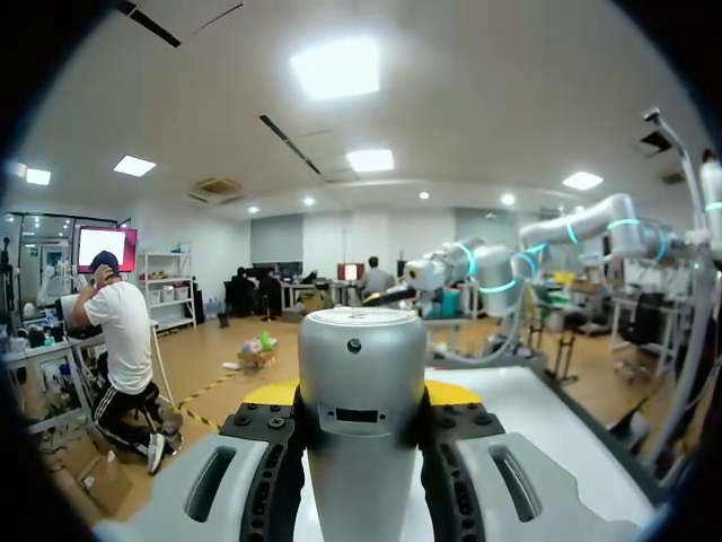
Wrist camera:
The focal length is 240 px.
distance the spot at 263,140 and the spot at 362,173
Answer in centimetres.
Straight line: 174.9 cm.
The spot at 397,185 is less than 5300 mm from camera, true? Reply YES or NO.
YES
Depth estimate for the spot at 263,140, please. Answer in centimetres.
Close to 228.2 cm.
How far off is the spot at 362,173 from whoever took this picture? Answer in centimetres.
Its depth is about 359.7 cm.
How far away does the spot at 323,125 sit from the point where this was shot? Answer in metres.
Close to 2.169 m.
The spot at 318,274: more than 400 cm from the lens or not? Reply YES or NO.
YES
